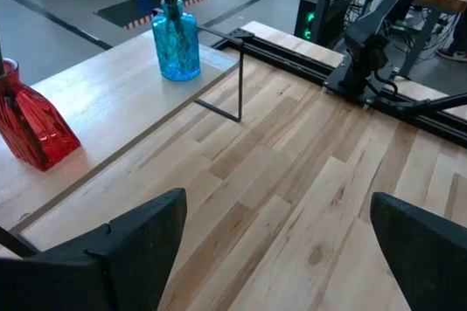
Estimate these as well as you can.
the blue vase seen at (x=174, y=23) distance along gripper axis = 33.3 centimetres
the red vase seen at (x=40, y=139) sideways distance from gripper = Left 24.3 centimetres
the blue vase seen at (x=174, y=23) side relative to gripper (left/right) = Left
